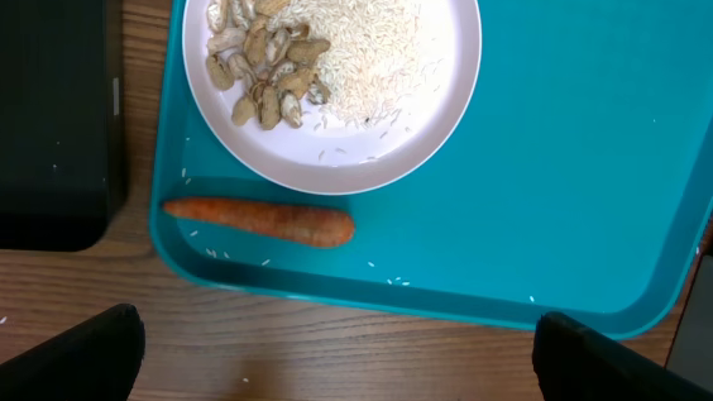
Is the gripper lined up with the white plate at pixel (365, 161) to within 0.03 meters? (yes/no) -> no
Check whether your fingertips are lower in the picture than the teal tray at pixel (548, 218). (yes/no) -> yes
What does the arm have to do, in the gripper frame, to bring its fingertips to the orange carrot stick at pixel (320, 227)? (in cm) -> left by 1.3 centimeters, down by 7.3 centimeters, forward by 15.9 centimeters
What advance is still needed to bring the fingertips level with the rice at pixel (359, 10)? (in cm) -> around 20.9 centimeters
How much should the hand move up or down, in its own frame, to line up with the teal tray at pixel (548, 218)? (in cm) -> down by 9.3 centimeters
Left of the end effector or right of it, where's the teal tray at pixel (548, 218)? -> right
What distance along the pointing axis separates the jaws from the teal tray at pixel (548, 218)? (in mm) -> around 204 millimeters
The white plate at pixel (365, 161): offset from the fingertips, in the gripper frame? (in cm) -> right by 1.8 centimeters, down by 4.2 centimeters, forward by 19.5 centimeters
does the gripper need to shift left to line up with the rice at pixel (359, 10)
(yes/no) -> no
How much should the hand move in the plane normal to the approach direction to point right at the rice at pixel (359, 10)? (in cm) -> right by 1.2 centimeters, up by 5.5 centimeters
